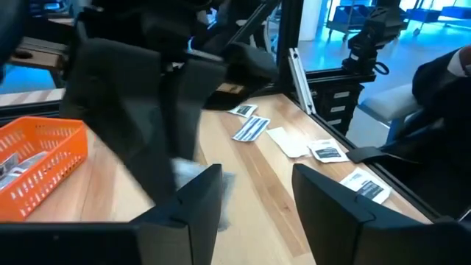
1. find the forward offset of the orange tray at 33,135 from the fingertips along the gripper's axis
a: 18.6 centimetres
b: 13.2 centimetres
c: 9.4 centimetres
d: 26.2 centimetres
d: 26.2 centimetres
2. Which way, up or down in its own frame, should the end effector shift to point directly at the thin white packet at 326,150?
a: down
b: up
a: down
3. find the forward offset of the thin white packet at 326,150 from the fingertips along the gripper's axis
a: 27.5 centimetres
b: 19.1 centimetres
a: 27.5 centimetres
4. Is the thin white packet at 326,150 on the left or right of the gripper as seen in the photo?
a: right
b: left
a: right
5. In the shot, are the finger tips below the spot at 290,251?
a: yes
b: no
b: no
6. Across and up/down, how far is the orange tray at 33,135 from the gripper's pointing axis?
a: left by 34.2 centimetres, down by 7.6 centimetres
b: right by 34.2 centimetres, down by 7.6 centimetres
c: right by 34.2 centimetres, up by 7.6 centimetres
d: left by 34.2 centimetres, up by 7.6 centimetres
a: left by 34.2 centimetres, down by 7.6 centimetres
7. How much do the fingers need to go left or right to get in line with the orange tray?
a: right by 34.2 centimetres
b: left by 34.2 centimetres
b: left by 34.2 centimetres
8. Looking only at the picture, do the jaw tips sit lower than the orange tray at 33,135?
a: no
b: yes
b: yes
